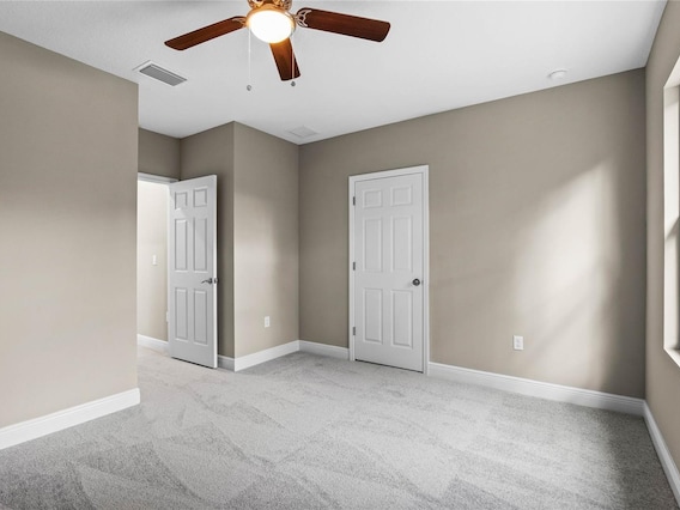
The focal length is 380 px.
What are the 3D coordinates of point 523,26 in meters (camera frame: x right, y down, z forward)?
(1.13, -1.40, 2.34)

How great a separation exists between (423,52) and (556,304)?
2.21 metres

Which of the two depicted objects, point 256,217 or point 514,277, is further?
point 256,217

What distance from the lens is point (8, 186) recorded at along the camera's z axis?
2.43m

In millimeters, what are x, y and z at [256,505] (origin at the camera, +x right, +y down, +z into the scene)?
(-401, 1211, 1854)

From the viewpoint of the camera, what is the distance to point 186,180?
4.36 meters

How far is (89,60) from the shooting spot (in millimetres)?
2760

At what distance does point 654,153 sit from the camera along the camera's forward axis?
97.7 inches

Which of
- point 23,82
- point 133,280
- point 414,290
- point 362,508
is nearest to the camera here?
point 362,508

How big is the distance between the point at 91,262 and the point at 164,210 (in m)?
2.12

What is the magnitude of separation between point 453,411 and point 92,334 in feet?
9.08

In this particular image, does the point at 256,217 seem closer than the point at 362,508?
No

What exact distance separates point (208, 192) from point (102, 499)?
9.28ft

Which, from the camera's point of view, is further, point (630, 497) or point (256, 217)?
point (256, 217)

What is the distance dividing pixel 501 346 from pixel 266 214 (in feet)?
9.08

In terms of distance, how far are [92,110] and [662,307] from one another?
4019 mm

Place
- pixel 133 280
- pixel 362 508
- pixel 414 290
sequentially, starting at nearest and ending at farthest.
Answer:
1. pixel 362 508
2. pixel 133 280
3. pixel 414 290

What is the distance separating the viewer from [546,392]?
3.16 meters

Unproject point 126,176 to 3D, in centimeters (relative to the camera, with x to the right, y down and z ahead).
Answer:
(-170, -63, 307)

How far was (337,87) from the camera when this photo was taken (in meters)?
3.20

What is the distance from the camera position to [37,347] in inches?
101

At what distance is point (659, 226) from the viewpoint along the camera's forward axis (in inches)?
91.8

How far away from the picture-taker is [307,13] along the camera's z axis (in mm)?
1729
